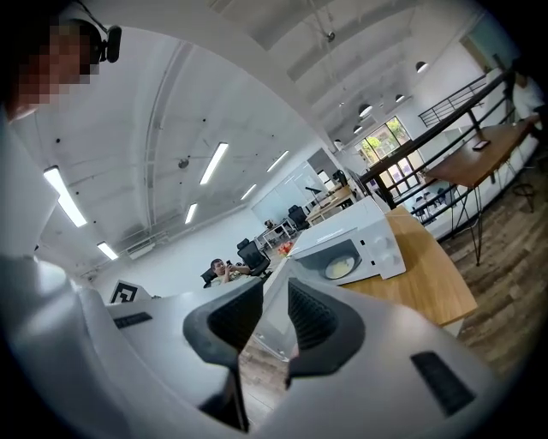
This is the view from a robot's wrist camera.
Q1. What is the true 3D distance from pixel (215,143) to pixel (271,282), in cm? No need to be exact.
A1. 352cm.

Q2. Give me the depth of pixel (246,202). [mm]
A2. 6254mm.

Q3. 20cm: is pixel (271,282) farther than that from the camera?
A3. Yes.

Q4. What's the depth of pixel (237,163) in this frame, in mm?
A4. 4160mm.

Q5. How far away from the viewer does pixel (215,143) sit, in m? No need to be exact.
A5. 2.85m.

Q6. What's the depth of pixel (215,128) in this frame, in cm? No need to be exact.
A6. 245cm.

